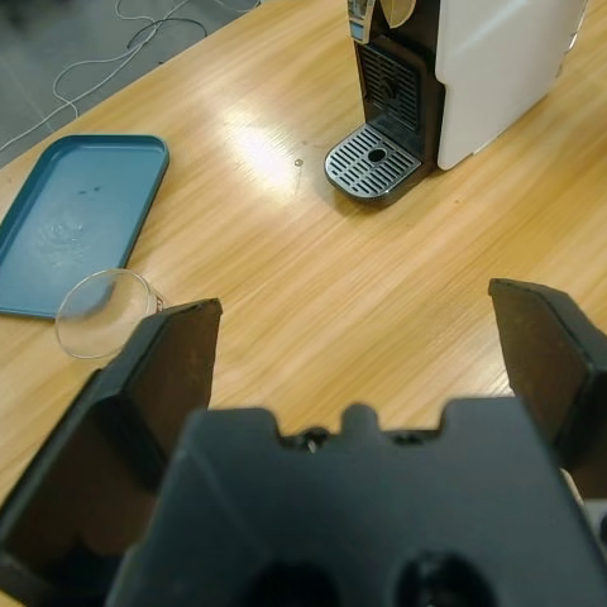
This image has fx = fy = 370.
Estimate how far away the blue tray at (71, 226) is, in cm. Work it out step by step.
Real size: about 23.7 cm
Edge pixels: (24, 314), (122, 135)
Size in the image = sqrt((122 - 24)^2 + (314 - 135)^2) = 204 px
Distance from the camera = focal length * real size / size in the image = 370 * 23.7 / 204 = 43.0 cm
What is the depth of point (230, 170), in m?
0.427
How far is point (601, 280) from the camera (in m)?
0.332
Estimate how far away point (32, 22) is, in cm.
208.5
